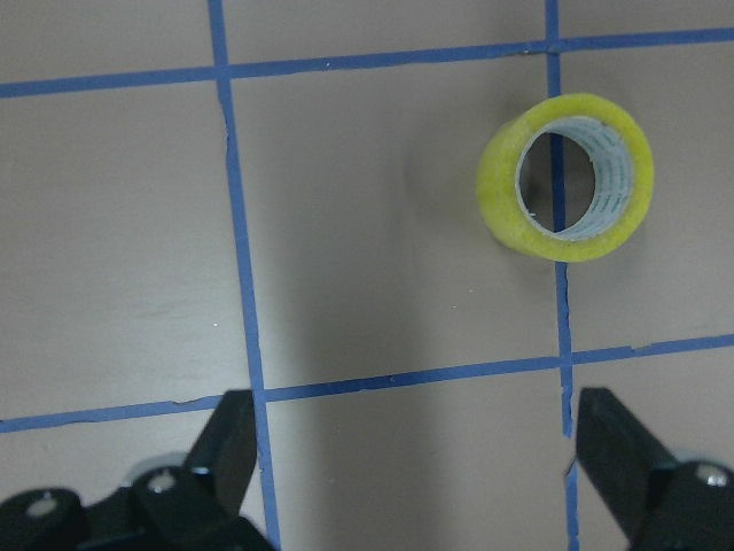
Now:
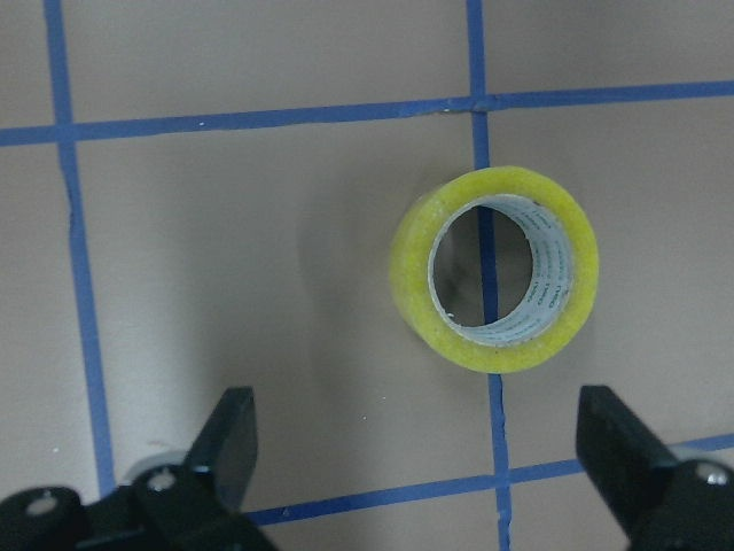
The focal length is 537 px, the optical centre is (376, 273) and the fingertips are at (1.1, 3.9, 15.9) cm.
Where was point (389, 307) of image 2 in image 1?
[476, 216]
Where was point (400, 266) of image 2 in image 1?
[494, 175]
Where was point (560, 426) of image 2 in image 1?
[615, 318]
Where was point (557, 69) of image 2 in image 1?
[619, 17]
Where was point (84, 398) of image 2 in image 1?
[237, 285]
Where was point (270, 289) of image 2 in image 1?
[381, 199]
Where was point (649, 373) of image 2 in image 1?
[691, 276]
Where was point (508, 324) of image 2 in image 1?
[575, 229]
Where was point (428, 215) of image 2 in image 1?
[516, 133]
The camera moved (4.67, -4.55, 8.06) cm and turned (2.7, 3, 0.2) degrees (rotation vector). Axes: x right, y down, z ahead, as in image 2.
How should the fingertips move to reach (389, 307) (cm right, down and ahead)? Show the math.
In image 1: (476, 216)
Lens distortion: small
With the camera's turn undone = (476, 216) rotated by (-2.7, -3, -0.2) degrees = (447, 242)
Shift in y = 242 - 307 = -65 px
Pixels from centre = 242 - 273 = -31 px
Depth = (focal length * move down - pixels from centre * move ahead) / shift = (537 * (-4.55) - (-31) * 8.06) / (-65) = (-2443.35 - (-249.86)) / (-65) = -2193.49 / (-65) = 33.7 cm
Right of the camera = (x - centre x) * depth / focal length = (389 - 376) * 33.7 / 537 = 0.8 cm
Down from the camera = (y - centre y) * depth / focal length = (307 - 273) * 33.7 / 537 = 2.1 cm
Offset = (right, down, depth) - fingertips = (0.8, 2.1, 33.7) - (1.1, 3.9, 15.9) = (-0.3, -1.8, 17.8) cm
Between the fingers? no
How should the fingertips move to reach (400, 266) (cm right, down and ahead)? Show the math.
In image 1: (494, 175)
Lens distortion: small
With the camera's turn undone = (494, 175) rotated by (-2.7, -3, -0.2) degrees = (464, 201)
Shift in y = 201 - 266 = -65 px
Pixels from centre = 201 - 273 = -72 px
Depth = (focal length * move down - pixels from centre * move ahead) / shift = (537 * (-4.55) - (-72) * 8.06) / (-65) = (-2443.35 - (-580.32)) / (-65) = -1863.03 / (-65) = 28.7 cm
Right of the camera = (x - centre x) * depth / focal length = (400 - 376) * 28.7 / 537 = 1.3 cm
Down from the camera = (y - centre y) * depth / focal length = (266 - 273) * 28.7 / 537 = -0.4 cm
Offset = (right, down, depth) - fingertips = (1.3, -0.4, 28.7) - (1.1, 3.9, 15.9) = (0.2, -4.3, 12.8) cm
Between the fingers? no
